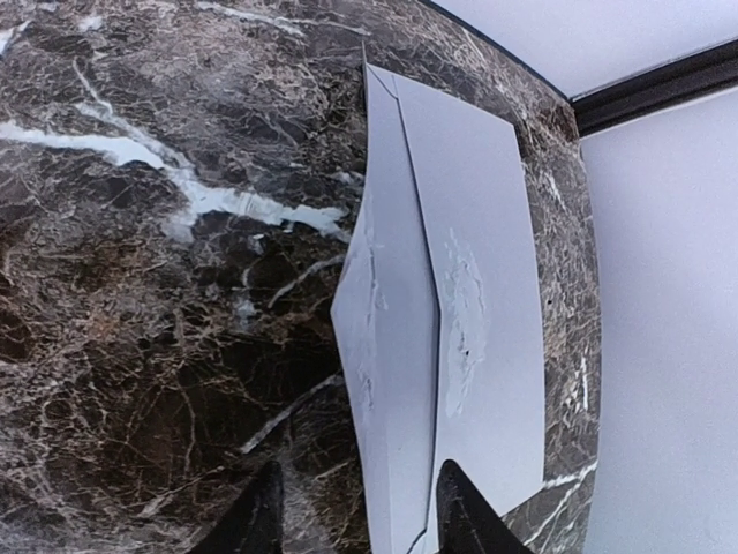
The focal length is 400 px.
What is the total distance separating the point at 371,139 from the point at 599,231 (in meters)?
0.291

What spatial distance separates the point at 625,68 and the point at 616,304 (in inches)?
8.66

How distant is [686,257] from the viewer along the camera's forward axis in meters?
0.261

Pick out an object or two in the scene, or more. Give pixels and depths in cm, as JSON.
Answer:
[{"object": "envelope", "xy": [484, 231], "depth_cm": 18.3}]

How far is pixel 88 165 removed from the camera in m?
0.096

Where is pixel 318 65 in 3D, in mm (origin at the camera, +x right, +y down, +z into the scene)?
(-16, -87, 146)

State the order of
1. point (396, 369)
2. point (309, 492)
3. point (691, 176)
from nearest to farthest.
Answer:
point (309, 492)
point (396, 369)
point (691, 176)

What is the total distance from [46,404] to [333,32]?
0.177 metres

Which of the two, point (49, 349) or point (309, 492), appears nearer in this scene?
point (49, 349)

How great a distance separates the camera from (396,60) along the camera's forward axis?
0.561ft

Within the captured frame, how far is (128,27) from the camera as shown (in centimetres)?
10.4

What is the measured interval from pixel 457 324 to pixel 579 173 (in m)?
0.195

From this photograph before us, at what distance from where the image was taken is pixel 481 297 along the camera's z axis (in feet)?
0.576

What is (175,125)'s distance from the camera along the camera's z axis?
0.369 feet

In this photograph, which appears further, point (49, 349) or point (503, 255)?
point (503, 255)

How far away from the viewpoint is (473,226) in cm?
17.9

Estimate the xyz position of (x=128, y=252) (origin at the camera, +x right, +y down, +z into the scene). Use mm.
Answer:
(-67, -7, 102)

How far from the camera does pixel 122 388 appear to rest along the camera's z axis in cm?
9.6
